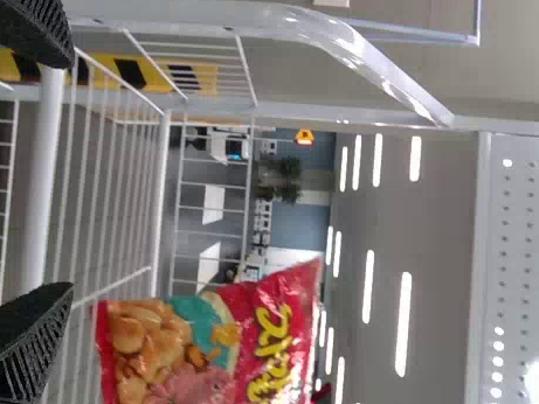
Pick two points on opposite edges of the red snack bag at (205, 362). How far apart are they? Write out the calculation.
Physical size ≈ 20.4 cm
Edge pixels: (102, 383), (313, 342)
Size in the image = √((313 - 102)² + (383 - 342)²) = 215 px
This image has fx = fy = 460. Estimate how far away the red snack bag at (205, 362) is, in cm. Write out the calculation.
Distance from the camera = focal length × physical size / size in the image = 460 × 20.4 / 215 = 43.6 cm
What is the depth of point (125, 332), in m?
0.37
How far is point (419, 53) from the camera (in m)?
1.49
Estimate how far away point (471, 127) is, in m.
0.49
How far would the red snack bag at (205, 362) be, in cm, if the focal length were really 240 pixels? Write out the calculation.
Distance from the camera = focal length × physical size / size in the image = 240 × 20.4 / 215 = 22.8 cm
